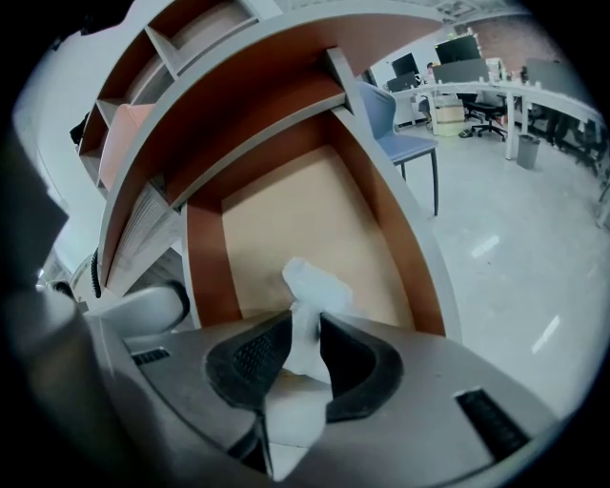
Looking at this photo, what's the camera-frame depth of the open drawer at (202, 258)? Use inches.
about 5.0 inches
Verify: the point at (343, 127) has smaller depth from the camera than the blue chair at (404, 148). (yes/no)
yes
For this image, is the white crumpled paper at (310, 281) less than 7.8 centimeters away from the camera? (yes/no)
no
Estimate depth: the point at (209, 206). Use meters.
about 0.162 meters
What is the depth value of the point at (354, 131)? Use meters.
about 0.088 meters
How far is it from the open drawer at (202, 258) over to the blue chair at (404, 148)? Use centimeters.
about 84.3 centimeters
